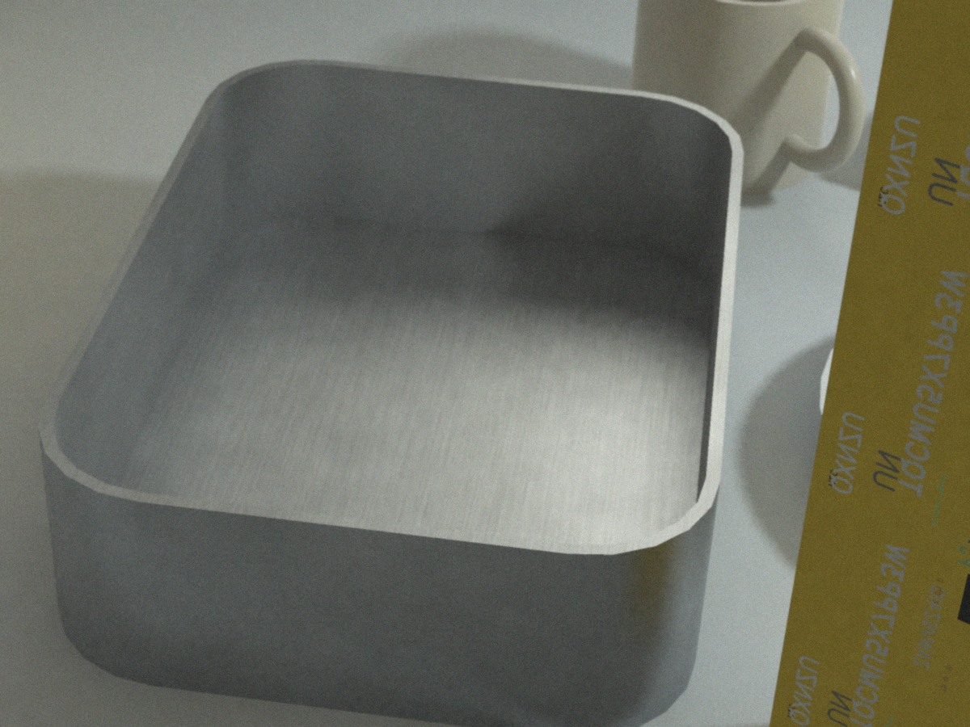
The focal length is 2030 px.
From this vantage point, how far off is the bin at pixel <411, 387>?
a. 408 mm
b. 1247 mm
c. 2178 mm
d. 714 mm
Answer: d
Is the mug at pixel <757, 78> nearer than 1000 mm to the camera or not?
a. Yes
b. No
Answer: a
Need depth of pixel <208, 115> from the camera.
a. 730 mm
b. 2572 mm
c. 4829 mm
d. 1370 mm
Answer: a
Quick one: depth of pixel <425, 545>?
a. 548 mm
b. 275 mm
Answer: a
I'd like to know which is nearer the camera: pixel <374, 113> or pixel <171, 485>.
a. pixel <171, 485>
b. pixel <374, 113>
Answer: a
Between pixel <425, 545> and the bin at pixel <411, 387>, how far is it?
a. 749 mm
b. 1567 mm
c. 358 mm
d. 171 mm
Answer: d
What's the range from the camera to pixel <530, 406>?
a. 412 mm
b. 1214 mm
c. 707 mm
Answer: c
